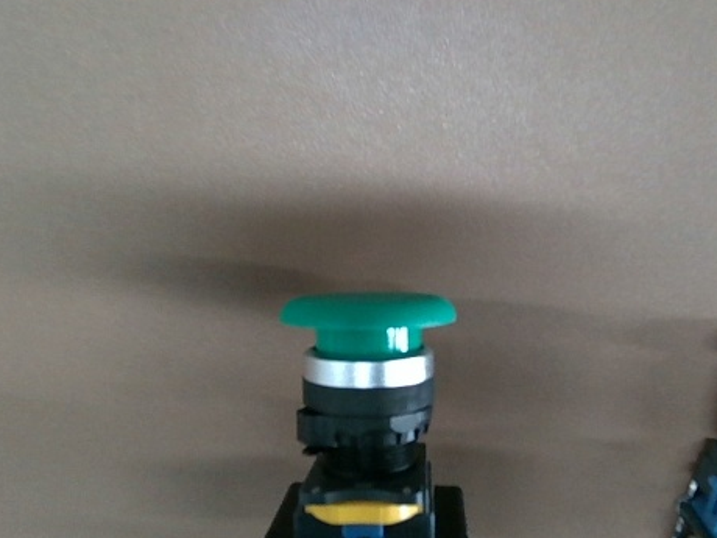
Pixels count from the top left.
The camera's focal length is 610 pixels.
- green button (x, y): (368, 396)
